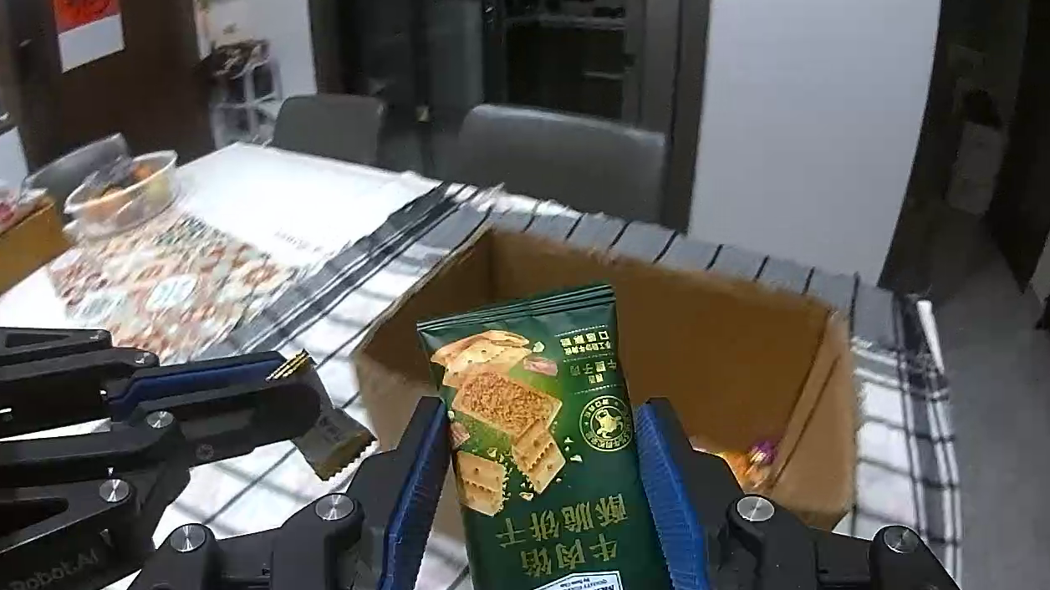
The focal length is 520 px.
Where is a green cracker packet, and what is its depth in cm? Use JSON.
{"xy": [528, 376], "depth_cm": 12.2}
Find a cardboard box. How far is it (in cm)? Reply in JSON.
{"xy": [751, 361], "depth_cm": 30.6}
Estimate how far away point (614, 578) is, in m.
0.101
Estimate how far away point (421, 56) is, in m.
1.785
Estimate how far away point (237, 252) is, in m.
0.640
